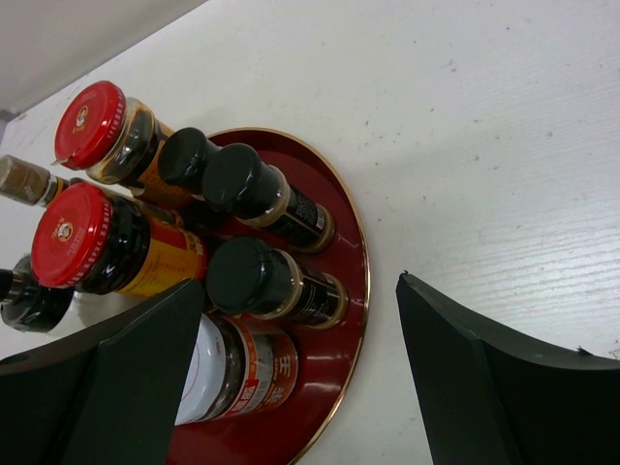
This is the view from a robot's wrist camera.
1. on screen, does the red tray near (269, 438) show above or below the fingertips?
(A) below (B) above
A
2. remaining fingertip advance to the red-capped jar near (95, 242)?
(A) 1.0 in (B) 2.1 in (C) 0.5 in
B
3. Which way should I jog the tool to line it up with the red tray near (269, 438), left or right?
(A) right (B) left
B
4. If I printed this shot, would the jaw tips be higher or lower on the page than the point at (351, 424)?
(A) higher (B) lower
A
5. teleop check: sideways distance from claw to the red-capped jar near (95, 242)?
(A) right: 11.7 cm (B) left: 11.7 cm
B
